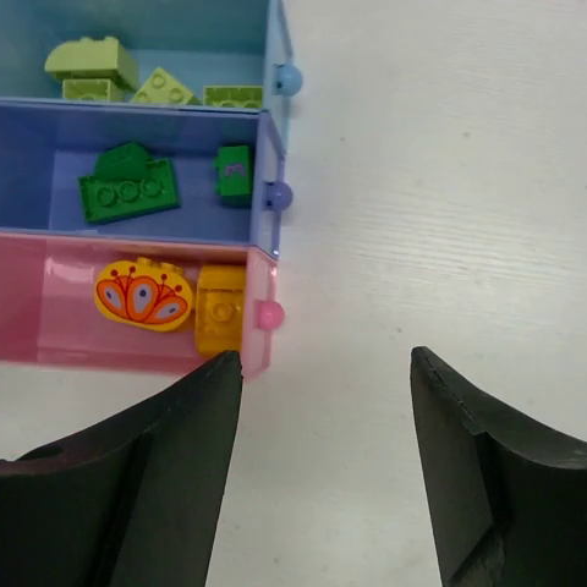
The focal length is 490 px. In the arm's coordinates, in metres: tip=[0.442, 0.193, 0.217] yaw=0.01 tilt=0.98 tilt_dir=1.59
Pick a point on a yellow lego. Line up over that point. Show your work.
Yellow lego: pixel (142, 292)
Going straight down, the gripper lands at: (343, 354)
Offset right in the image ~ -0.124 m
Offset up in the image ~ 0.040 m
Image right, in the arm's axes = (cos(yaw), sin(yaw)) = (cos(0.01), sin(0.01)) = (1.000, 0.010)
Image up, in the arm's axes = (-sin(yaw), cos(yaw)) = (-0.010, 1.000)
Move = offset right * image right + offset up * image up = -0.124 * (1.000, 0.010) + 0.040 * (-0.010, 1.000) = (-0.124, 0.039) m
Goal = tip + move = (0.442, 0.193) + (-0.124, 0.039) = (0.318, 0.232) m
Distance to move = sqrt((-0.124)**2 + 0.039**2) = 0.130 m
Lined up already (within 0.02 m)? 0.130 >= 0.02, so no
